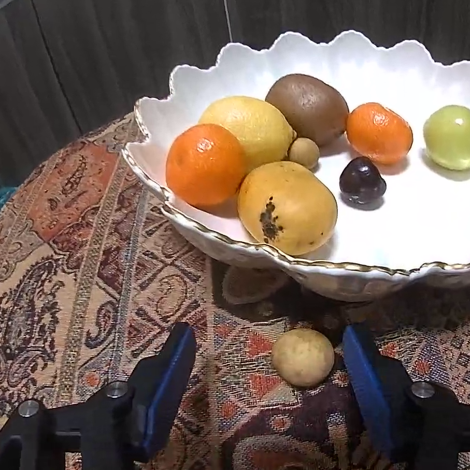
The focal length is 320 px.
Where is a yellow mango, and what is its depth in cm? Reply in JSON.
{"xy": [287, 208], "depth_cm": 13.8}
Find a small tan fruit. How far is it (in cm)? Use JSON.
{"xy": [304, 153], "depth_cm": 20.5}
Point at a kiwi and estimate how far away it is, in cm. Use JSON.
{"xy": [307, 108], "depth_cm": 20.3}
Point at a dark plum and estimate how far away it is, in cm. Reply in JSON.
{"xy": [362, 181], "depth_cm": 17.9}
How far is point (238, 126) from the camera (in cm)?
18.0
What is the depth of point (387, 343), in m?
0.142
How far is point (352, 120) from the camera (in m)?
0.199
